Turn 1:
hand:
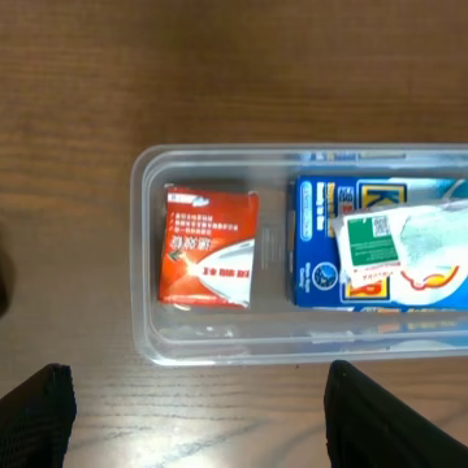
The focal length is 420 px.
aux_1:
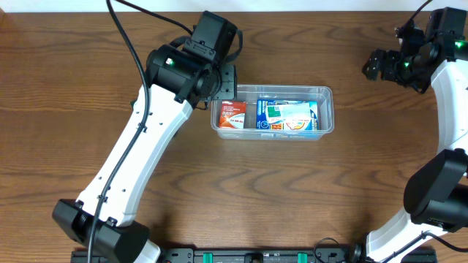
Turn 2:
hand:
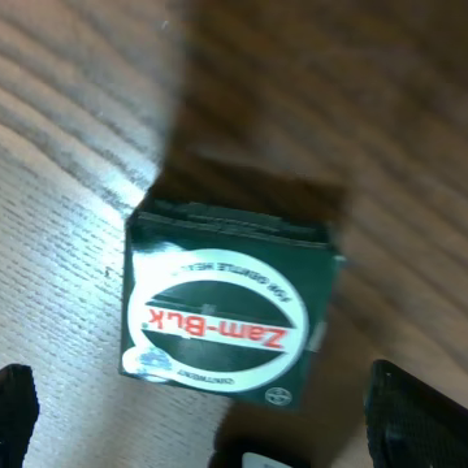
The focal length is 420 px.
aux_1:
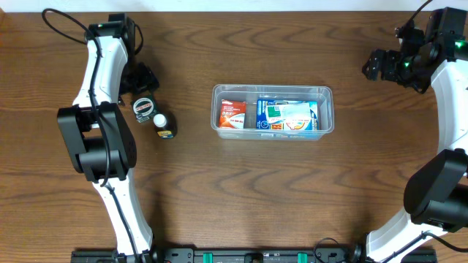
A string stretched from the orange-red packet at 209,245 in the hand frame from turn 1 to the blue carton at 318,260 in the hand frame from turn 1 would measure 3.4 in.
